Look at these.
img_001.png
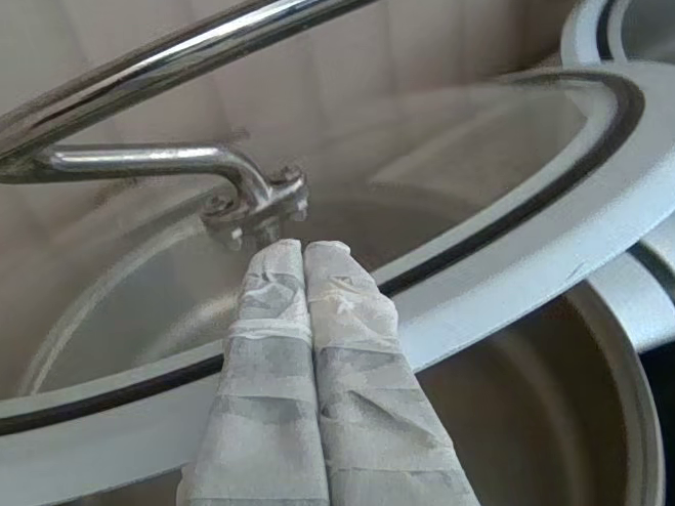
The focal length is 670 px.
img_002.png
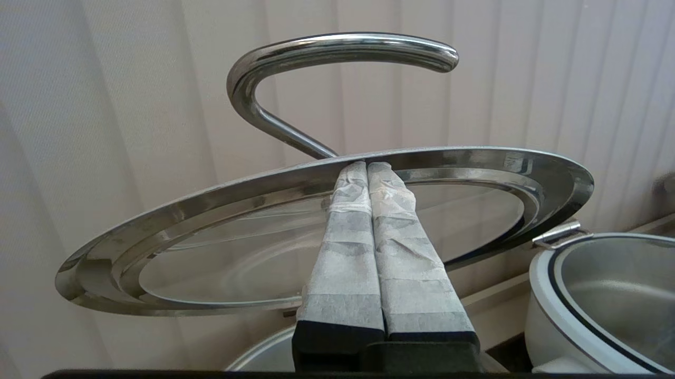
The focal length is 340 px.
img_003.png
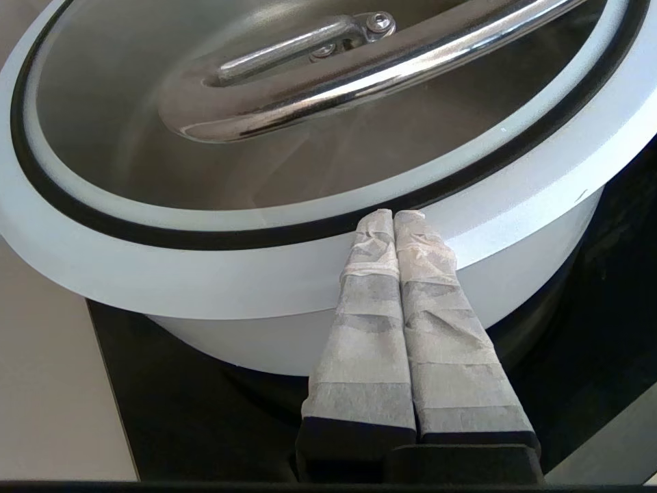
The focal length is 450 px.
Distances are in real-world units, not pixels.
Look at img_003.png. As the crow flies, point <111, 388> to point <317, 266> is 7.9 in.
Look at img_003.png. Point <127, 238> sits 6.1 in from the camera.
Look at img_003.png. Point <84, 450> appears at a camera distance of 10.0 in.
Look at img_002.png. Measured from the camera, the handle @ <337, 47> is 5.0 in away.
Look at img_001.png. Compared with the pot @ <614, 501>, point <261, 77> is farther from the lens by 6.8 in.
